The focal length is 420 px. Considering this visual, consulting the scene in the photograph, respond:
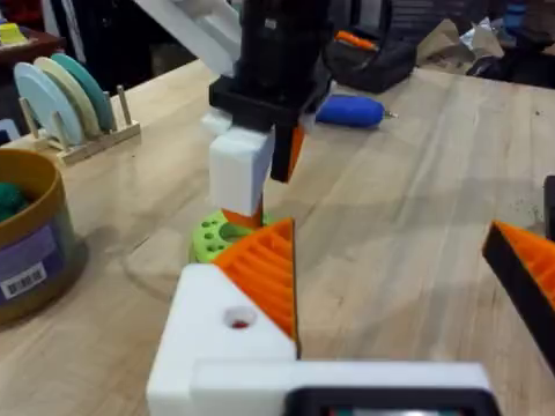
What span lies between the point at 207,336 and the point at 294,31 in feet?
0.705

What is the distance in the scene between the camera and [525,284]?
0.162 m

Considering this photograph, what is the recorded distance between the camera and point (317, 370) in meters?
0.100

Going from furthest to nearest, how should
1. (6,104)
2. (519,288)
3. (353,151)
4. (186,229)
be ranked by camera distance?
(6,104) > (353,151) > (186,229) > (519,288)

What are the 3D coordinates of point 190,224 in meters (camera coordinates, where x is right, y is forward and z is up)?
(-0.094, 0.462, -0.018)

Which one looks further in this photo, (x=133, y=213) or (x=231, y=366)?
(x=133, y=213)

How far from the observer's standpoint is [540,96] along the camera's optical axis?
77.3 cm

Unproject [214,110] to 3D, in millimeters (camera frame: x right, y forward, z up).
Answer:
(-47, 317, 73)

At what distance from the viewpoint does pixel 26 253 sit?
1.070 ft

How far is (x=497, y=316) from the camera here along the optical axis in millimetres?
357

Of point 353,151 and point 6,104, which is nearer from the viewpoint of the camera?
point 353,151

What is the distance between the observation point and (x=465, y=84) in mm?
827

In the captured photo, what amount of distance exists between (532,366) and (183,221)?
35.3 centimetres

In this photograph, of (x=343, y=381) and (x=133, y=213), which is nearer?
(x=343, y=381)

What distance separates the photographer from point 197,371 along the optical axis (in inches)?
3.99

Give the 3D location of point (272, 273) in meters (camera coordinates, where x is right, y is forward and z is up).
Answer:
(-0.002, 0.160, -0.025)

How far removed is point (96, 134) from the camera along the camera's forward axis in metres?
0.587

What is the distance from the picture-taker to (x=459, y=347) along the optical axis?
0.331 m

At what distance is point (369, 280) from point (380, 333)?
60 millimetres

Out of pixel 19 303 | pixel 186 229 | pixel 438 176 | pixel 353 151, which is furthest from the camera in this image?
pixel 353 151

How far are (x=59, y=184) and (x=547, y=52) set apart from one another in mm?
1848

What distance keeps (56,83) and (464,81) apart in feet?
2.402

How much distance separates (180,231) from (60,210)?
0.416 ft
